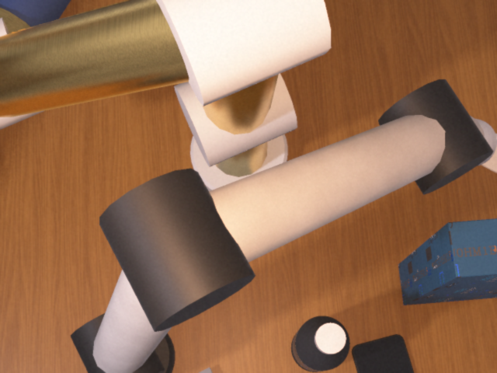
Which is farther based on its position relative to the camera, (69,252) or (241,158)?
(69,252)

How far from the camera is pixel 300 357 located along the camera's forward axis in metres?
0.849

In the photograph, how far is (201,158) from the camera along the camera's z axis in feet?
3.330

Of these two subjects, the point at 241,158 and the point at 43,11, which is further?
the point at 241,158

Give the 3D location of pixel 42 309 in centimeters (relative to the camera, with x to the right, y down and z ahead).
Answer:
(-27.0, 16.1, 100.3)

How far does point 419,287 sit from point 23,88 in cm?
49.7

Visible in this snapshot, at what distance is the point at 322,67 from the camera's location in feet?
3.551

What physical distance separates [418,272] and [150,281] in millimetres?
488

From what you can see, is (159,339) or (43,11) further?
(43,11)

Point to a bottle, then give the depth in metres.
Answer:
(321, 344), 0.761 metres

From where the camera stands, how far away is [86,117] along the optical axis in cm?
106.8

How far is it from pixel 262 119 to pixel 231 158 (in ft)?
0.436

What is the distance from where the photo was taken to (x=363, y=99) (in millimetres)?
1070

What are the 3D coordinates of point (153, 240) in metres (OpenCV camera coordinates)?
(-0.060, 0.034, 0.483)

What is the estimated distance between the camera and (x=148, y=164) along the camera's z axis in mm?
1050

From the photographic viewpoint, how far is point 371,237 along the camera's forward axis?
3.351ft

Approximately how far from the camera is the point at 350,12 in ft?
3.617

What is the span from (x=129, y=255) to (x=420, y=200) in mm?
623
